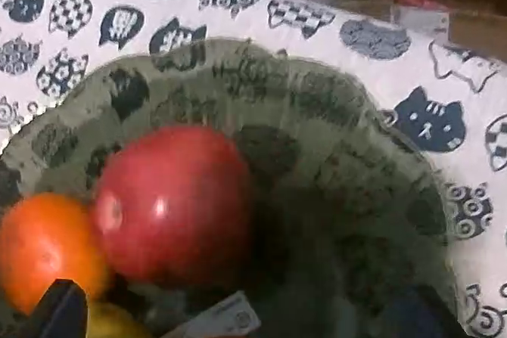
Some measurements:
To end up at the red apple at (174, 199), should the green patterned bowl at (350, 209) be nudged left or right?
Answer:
left
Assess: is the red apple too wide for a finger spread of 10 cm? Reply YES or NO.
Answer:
NO.
